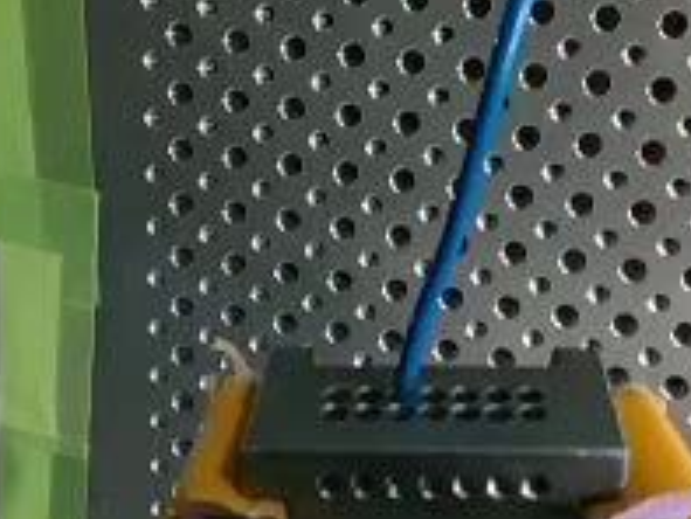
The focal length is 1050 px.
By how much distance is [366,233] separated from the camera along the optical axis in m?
0.366

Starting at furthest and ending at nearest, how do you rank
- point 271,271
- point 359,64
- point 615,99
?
1. point 271,271
2. point 359,64
3. point 615,99

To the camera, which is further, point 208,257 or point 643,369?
point 208,257

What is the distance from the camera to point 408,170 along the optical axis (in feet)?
1.164

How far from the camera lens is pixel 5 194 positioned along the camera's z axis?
15.78 inches

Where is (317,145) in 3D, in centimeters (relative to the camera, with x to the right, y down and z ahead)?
(-0.9, -3.9, 36.1)

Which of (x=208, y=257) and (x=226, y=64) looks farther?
(x=208, y=257)

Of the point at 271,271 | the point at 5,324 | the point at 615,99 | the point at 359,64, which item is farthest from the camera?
the point at 5,324

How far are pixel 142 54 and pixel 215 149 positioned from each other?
0.131 ft

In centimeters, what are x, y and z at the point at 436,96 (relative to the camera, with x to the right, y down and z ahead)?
(3.0, -5.4, 34.6)

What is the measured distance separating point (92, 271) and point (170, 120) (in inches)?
2.72

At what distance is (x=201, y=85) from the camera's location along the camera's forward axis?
36.5 centimetres

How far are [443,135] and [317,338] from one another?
9.1 centimetres

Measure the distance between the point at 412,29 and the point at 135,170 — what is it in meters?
0.114

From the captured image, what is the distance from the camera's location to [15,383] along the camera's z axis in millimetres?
430

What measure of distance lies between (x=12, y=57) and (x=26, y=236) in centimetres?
6.7

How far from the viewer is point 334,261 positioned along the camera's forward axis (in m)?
0.373

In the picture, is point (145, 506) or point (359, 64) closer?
point (359, 64)

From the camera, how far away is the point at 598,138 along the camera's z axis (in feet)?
1.105

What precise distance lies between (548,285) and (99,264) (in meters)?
0.167

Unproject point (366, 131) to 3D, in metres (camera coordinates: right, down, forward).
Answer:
(0.007, -0.043, 0.354)

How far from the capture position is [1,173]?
1.307ft

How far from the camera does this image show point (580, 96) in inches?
13.01
